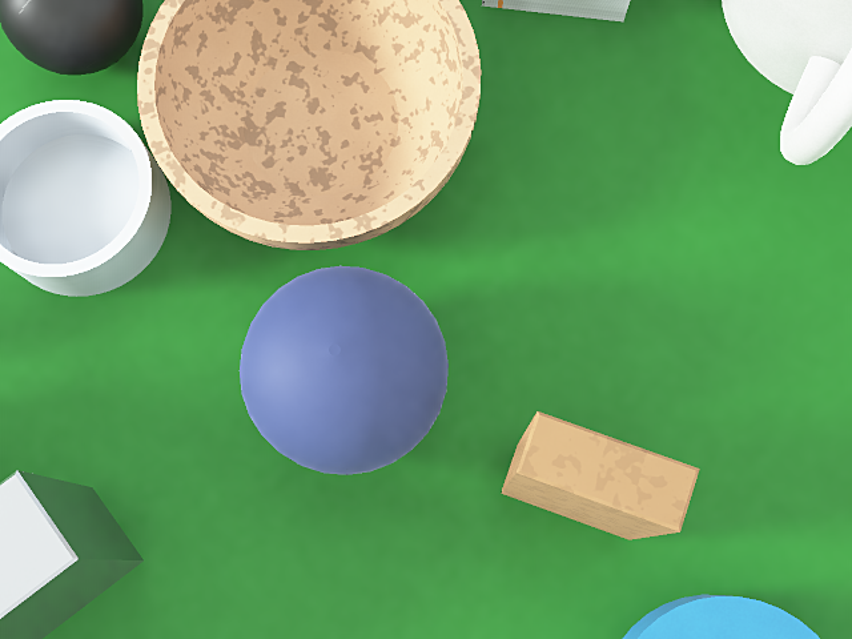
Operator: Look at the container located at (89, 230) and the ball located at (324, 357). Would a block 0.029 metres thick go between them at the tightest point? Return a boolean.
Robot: true
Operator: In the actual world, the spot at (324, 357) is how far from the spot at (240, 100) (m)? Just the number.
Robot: 0.111
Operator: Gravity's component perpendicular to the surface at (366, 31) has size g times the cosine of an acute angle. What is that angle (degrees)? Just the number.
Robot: 39
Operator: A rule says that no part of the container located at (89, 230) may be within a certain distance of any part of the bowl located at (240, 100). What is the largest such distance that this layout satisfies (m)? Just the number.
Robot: 0.004
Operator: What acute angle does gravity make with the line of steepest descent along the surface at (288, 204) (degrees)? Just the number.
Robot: 55
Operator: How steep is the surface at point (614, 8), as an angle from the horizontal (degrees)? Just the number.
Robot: 90
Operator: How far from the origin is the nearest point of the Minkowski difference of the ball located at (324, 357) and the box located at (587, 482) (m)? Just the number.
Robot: 0.023
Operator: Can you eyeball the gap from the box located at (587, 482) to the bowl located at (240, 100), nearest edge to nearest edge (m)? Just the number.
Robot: 0.068
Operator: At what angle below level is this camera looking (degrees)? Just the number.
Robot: 77
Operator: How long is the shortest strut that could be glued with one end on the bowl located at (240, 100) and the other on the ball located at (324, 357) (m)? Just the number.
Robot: 0.007
